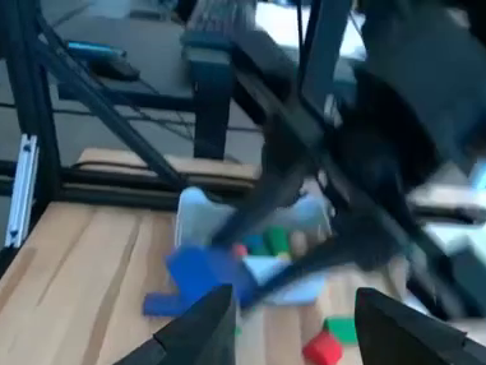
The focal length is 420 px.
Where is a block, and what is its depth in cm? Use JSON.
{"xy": [322, 350], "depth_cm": 45.7}
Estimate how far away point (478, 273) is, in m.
0.18
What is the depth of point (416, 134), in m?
0.18
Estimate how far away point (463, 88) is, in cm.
15.1
